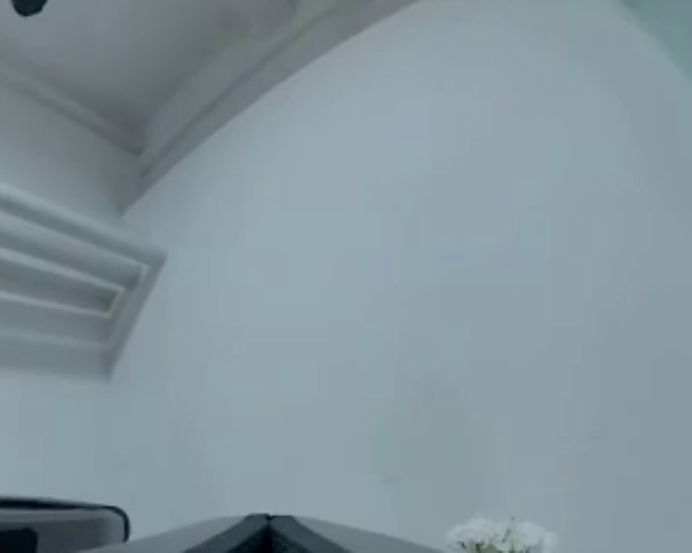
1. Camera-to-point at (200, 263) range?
1.309 m
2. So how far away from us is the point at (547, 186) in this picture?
0.842 m
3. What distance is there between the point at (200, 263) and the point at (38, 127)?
1.432 m
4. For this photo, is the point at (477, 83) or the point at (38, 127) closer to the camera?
The point at (477, 83)
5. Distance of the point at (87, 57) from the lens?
1.653 m
